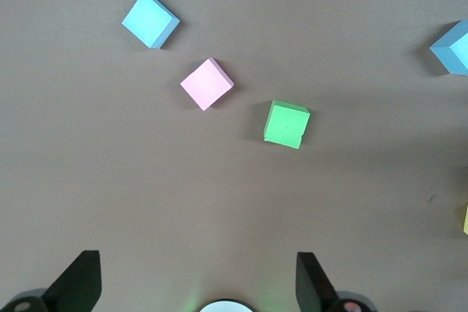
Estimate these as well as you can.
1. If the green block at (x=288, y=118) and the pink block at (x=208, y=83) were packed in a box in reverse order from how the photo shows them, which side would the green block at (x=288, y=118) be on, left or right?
left
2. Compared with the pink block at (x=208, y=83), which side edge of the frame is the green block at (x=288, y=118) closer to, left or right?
right
